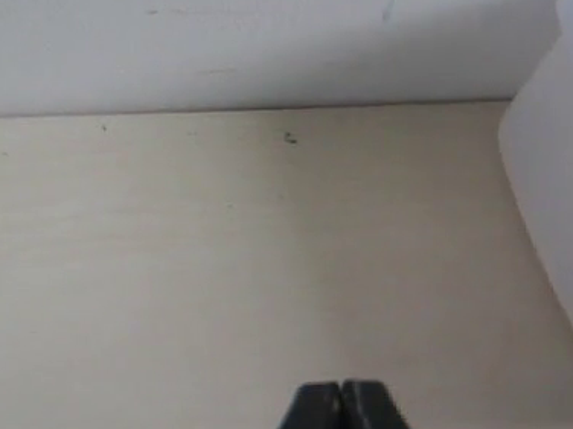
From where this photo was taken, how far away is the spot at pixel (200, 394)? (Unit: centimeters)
It's 20.1 centimeters away.
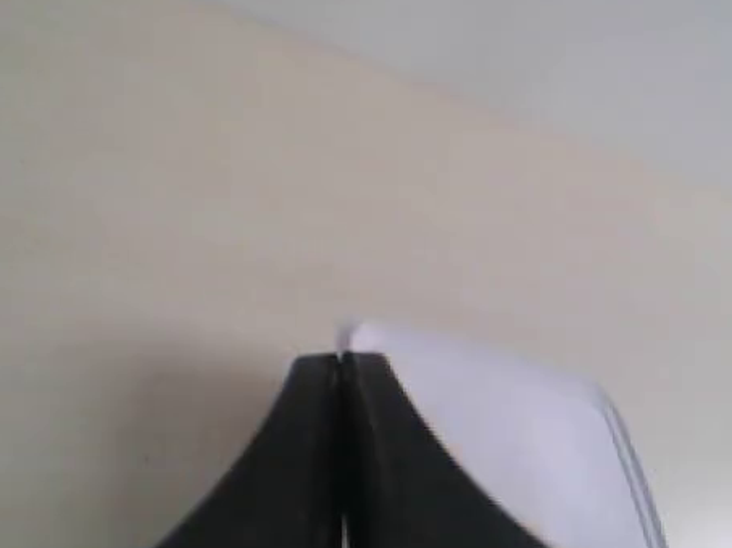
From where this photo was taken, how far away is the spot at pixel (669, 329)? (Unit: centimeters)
It's 69.4 centimeters away.
